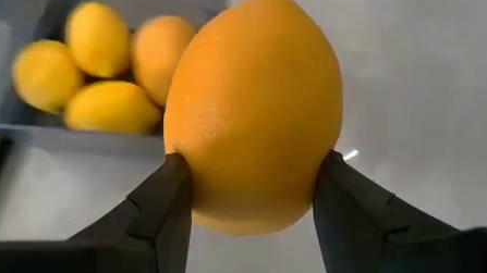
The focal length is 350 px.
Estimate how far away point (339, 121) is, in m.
0.10
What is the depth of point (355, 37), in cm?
28.4
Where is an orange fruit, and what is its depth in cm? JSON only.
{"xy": [255, 113], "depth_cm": 9.2}
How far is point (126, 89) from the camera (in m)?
0.26
